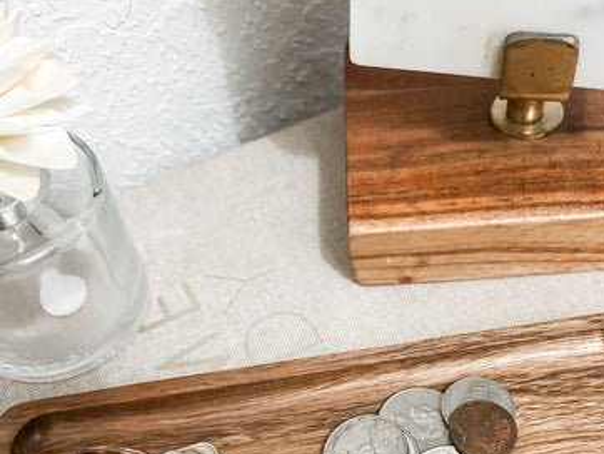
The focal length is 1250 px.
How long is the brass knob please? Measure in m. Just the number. 0.032
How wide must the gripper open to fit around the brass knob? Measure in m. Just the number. 0.021
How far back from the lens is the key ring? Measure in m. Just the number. 0.340
